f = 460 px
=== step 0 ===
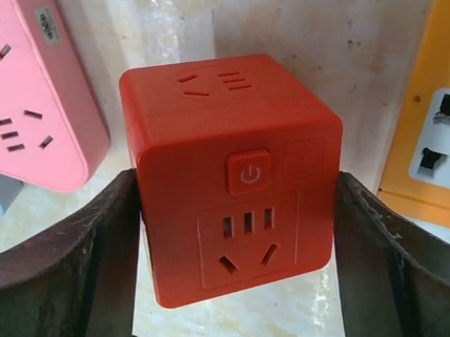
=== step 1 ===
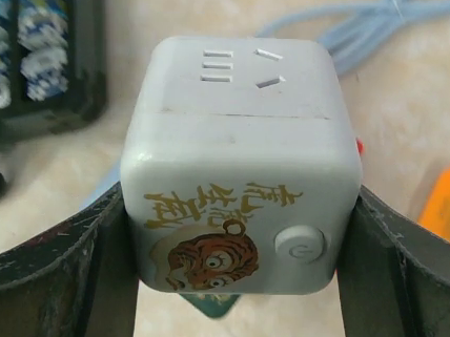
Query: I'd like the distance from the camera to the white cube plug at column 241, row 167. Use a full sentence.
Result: In camera coordinates, the white cube plug at column 241, row 167 has a depth of 100 millimetres.
